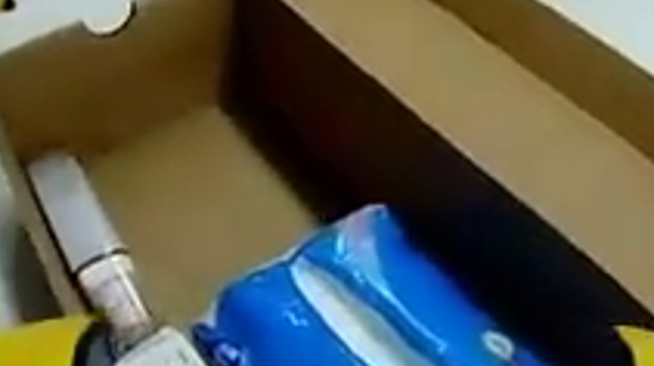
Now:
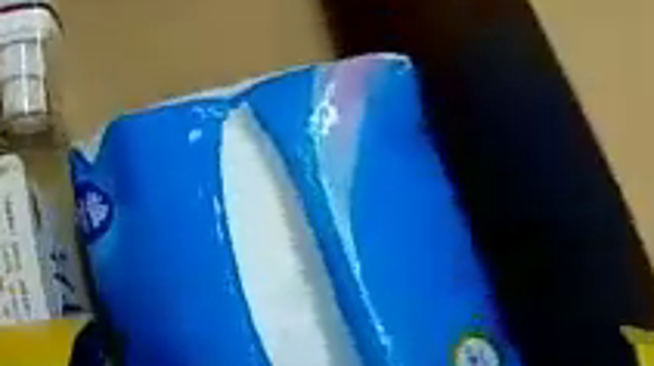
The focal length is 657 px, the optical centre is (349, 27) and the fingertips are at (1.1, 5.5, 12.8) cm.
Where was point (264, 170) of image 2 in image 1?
[329, 287]
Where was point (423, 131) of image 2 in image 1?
[410, 242]
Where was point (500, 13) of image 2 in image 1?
[436, 160]
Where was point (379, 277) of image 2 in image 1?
[423, 318]
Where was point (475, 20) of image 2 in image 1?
[419, 169]
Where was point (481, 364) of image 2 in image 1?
[502, 344]
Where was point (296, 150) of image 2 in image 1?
[343, 270]
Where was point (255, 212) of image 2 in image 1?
[334, 311]
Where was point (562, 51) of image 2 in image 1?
[488, 168]
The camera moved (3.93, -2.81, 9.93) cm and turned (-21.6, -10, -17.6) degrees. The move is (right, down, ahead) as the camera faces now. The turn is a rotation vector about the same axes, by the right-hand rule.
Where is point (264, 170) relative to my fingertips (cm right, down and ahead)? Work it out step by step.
Match in image 1: (329, 287)
Lens distortion: large, but it mostly cancels out here
With the camera's turn undone = (329, 287) rotated by (21.6, 10, 17.6) degrees = (405, 31)
Parallax in x = 405 - 264 = 141 px
Pixels from centre = 405 - 349 = 56 px
Depth = (focal length · move right - pixels from centre · move ahead) / parallax = (657 · 3.93 - 56 · 9.93) / 141 = (2582.01 - 556.08) / 141 = 2025.93 / 141 = 14.4 cm
Right of the camera = (x - centre x) · depth / focal length = (264 - 349) · 14.4 / 657 = -1.9 cm
Down from the camera = (y - centre y) · depth / focal length = (170 - 27) · 14.4 / 657 = 3.1 cm
Offset = (right, down, depth) - fingertips = (-1.9, 3.1, 14.4) - (1.1, 5.5, 12.8) = (-3.0, -2.4, 1.6) cm
Between the fingers? no
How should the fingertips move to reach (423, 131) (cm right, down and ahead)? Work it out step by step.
Match in image 1: (410, 242)
Lens distortion: too large to triangulate
Estimated depth ≈ 17.2 cm
Right of the camera = (x - centre x) · depth / focal length = (423 - 349) · 17.2 / 657 = 1.9 cm
Down from the camera = (y - centre y) · depth / focal length = (131 - 27) · 17.2 / 657 = 2.7 cm
Offset = (right, down, depth) - fingertips = (1.9, 2.7, 17.2) - (1.1, 5.5, 12.8) = (0.8, -2.8, 4.4) cm
Between the fingers? no
